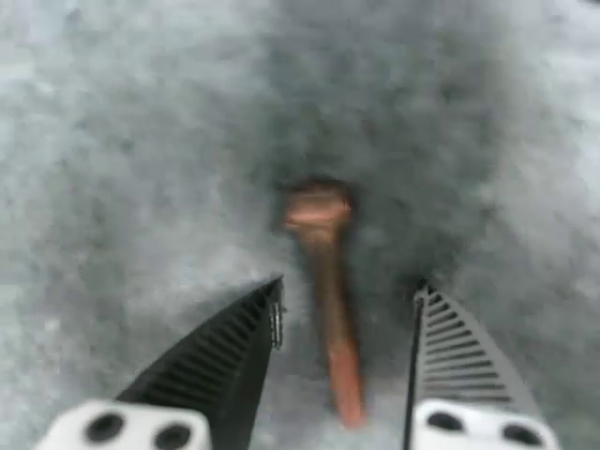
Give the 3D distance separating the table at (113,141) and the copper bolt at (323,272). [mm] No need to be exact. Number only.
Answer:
71
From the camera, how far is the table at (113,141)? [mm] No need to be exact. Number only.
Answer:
122
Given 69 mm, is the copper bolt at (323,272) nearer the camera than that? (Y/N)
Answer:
N
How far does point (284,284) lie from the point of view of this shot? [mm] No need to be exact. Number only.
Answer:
126
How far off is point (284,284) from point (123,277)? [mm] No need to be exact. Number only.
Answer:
52
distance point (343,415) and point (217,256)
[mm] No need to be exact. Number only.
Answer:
61
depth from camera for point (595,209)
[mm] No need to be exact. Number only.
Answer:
107
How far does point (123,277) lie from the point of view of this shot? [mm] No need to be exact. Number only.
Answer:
134
